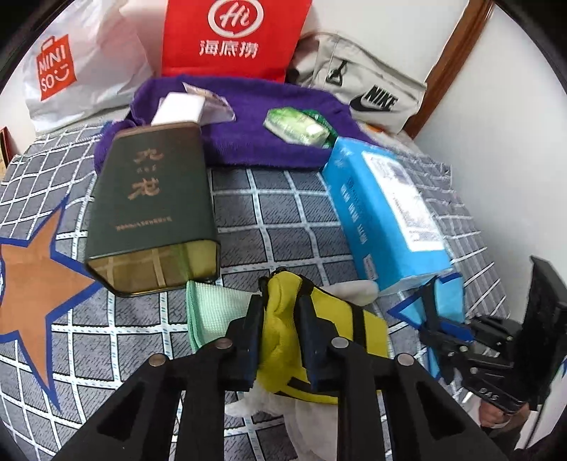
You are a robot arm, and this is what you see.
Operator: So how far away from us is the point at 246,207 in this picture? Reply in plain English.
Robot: From the viewpoint of this photo, the point at 246,207 is 7.7 in away.
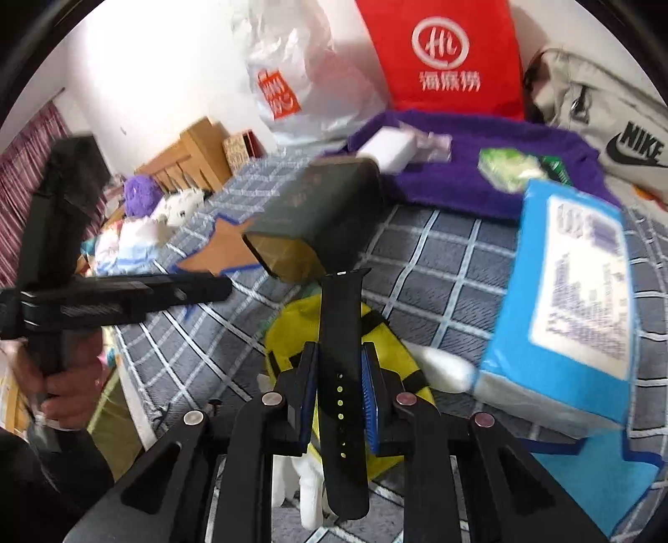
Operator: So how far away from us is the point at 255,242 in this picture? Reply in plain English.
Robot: From the viewpoint of this photo, the point at 255,242 is 8.1 in away.
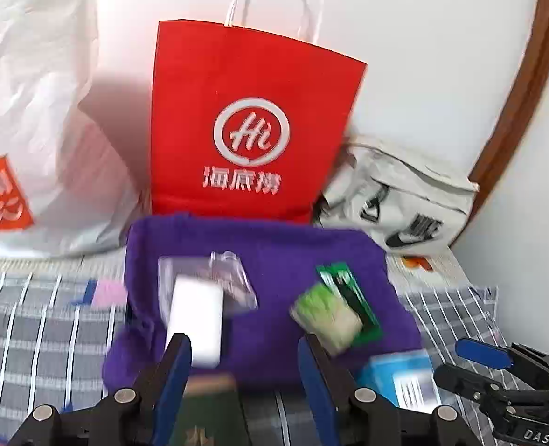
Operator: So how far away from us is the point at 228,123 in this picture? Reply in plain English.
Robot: From the viewpoint of this photo, the point at 228,123 is 11.9 in away.
